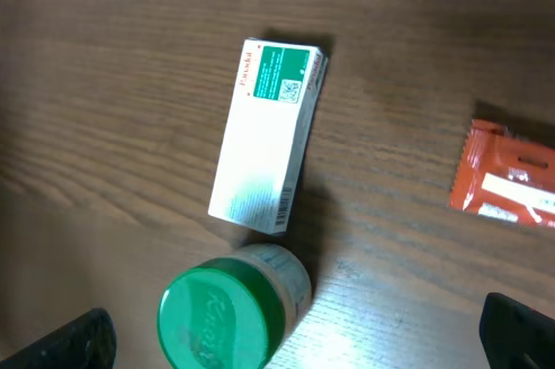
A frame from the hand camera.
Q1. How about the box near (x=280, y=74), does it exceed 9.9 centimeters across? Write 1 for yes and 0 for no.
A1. 0

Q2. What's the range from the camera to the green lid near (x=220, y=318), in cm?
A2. 18.3 centimeters

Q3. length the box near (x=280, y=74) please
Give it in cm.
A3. 11.8 centimeters

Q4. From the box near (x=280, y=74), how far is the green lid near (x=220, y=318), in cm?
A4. 14.8 centimeters

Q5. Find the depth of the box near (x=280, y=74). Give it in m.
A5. 0.228 meters

